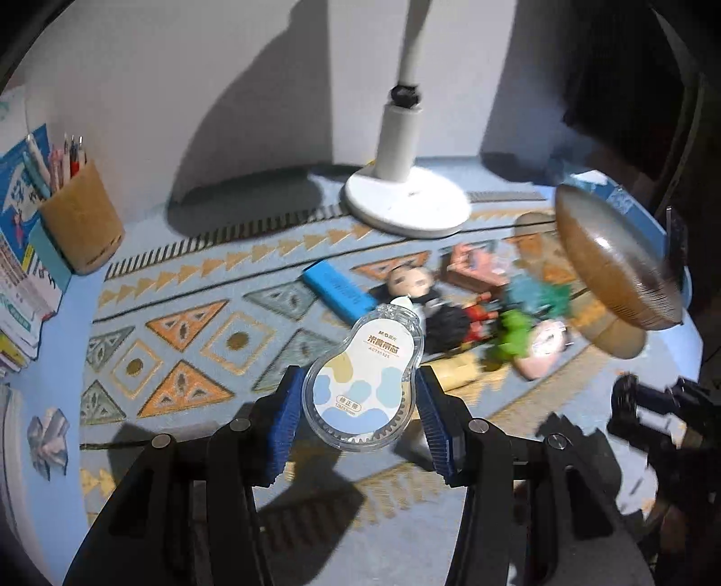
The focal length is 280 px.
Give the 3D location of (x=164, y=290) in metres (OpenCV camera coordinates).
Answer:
(-0.185, -0.010, 0.220)

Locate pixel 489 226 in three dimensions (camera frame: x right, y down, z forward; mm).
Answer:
(171, -96, 320)

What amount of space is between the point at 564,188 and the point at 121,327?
57.7cm

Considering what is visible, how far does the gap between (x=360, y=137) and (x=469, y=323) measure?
296mm

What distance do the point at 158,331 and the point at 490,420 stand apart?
0.275 meters

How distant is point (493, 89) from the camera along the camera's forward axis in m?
0.312

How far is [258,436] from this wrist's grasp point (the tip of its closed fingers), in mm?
64

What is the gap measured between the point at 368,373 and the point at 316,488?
92mm

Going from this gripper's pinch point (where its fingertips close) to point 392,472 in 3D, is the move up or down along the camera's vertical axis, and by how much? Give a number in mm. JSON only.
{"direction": "down", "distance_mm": 72}

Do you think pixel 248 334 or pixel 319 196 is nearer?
pixel 248 334

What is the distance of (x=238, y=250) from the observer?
25.9cm

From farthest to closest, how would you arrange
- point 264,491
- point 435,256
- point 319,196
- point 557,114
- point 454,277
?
point 557,114, point 319,196, point 435,256, point 454,277, point 264,491

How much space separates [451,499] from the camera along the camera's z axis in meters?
0.135

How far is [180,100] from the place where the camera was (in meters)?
0.207

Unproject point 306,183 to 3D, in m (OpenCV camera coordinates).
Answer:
(-0.068, -0.157, 0.342)

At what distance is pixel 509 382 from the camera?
7.46 inches

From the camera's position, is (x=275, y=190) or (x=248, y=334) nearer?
(x=248, y=334)

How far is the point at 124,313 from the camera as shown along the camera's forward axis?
7.83 inches

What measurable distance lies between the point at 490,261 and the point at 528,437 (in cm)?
16.5

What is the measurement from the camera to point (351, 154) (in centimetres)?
35.8

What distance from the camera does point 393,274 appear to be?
0.693 feet

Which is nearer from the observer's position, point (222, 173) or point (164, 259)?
point (164, 259)

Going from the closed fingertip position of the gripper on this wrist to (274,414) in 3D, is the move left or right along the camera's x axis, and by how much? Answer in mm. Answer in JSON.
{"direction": "left", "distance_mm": 27}

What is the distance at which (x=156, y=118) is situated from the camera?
0.208m

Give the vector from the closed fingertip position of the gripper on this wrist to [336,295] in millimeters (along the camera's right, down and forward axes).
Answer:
(-16, -39, 85)

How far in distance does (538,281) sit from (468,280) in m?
0.108

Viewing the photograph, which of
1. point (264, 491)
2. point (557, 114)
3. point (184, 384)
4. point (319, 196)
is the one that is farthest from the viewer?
point (557, 114)
